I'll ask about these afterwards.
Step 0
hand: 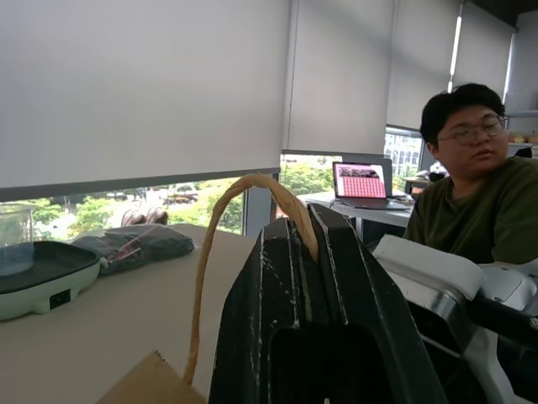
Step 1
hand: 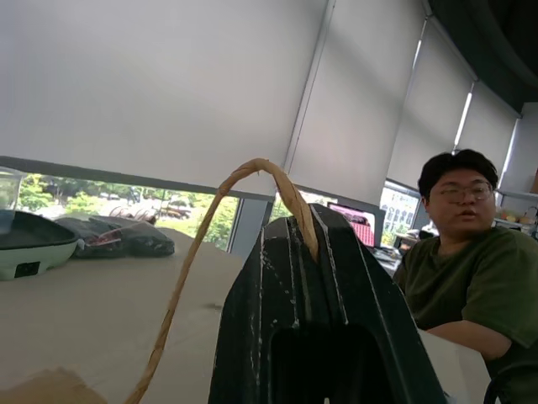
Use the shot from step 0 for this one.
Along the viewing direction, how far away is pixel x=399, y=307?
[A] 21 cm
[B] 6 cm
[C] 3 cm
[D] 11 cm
B
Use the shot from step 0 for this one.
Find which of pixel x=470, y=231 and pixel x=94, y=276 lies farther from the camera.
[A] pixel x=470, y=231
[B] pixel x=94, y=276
A
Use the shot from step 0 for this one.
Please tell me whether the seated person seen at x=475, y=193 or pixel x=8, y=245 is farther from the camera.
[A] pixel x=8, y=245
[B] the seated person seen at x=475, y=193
B
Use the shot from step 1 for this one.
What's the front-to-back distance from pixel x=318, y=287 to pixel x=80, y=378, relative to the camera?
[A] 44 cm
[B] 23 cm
B
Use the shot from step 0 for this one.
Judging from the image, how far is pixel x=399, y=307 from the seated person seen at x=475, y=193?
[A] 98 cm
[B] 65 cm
A
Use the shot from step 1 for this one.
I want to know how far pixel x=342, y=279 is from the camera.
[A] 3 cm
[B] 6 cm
B
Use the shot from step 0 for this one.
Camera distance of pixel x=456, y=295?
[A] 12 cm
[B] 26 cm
A
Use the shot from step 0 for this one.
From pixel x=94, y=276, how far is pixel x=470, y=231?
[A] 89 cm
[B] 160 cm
A
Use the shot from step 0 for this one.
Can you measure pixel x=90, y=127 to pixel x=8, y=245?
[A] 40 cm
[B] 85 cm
A
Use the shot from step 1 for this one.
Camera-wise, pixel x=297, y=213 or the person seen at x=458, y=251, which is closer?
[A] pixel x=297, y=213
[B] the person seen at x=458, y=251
A
